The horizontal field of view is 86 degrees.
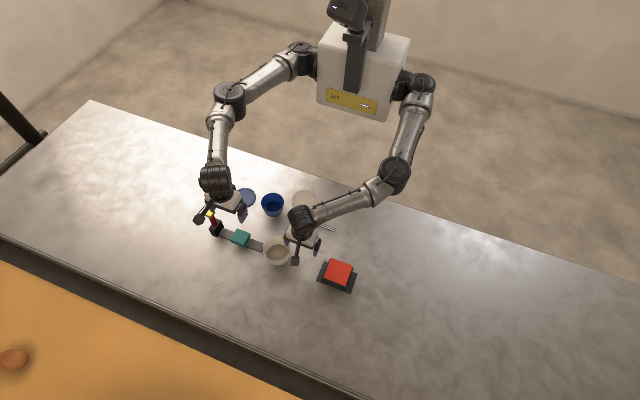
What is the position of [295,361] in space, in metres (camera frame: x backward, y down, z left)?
(-1.065, 0.503, 0.076)

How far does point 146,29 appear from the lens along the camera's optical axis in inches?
128.96

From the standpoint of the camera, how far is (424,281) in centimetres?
122.0

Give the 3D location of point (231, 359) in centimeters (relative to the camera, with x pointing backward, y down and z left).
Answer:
(-105.1, 49.0, 27.2)

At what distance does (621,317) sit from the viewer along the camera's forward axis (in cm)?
117.5

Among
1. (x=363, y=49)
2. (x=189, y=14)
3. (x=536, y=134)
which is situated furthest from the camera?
(x=189, y=14)

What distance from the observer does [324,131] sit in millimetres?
2636

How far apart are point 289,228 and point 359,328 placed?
403 mm

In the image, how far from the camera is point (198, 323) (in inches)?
41.89

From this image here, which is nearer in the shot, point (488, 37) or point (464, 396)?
point (464, 396)

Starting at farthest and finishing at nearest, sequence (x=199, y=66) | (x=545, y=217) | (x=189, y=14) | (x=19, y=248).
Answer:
(x=189, y=14) > (x=199, y=66) > (x=545, y=217) > (x=19, y=248)

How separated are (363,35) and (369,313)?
2.894 feet

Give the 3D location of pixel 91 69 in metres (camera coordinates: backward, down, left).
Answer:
(-2.934, -1.118, 1.958)

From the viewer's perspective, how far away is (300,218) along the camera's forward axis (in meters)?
1.00

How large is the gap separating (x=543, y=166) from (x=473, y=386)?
205.8 cm

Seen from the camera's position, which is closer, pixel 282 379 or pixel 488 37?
pixel 282 379

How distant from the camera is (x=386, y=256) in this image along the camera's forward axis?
4.157ft

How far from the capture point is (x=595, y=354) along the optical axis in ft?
3.63

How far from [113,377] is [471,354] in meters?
1.10

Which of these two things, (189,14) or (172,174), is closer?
(172,174)

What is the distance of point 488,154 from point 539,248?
30.52 inches

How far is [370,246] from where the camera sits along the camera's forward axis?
128.7 centimetres

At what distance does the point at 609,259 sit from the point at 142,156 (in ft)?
8.89
